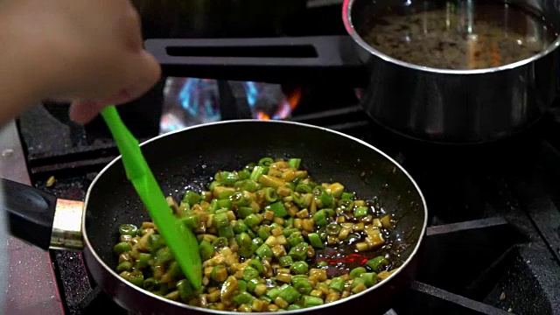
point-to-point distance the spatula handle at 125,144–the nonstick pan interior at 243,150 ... 17.8 cm
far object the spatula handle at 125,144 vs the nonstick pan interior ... the nonstick pan interior
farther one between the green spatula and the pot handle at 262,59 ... the pot handle
